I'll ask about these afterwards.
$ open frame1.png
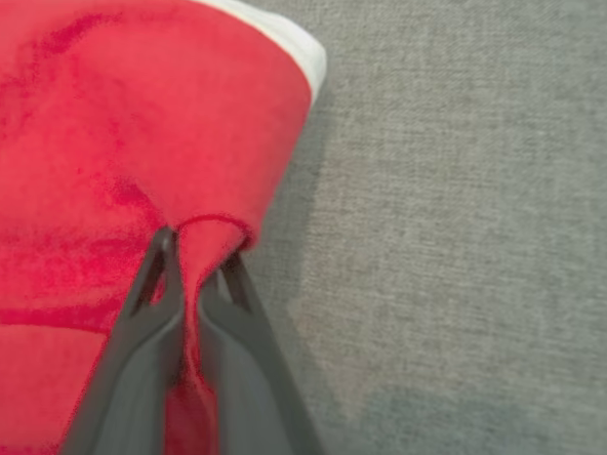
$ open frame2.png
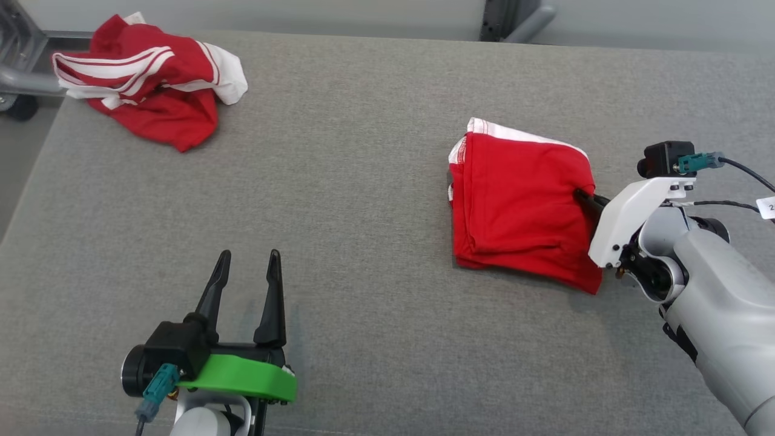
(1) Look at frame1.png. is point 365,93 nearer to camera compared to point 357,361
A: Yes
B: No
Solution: B
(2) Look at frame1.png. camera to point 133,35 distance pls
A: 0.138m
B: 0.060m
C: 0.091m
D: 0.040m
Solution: A
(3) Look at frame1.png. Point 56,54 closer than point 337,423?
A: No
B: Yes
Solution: A
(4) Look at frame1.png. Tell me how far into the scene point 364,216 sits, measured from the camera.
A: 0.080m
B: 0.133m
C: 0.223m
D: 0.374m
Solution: B
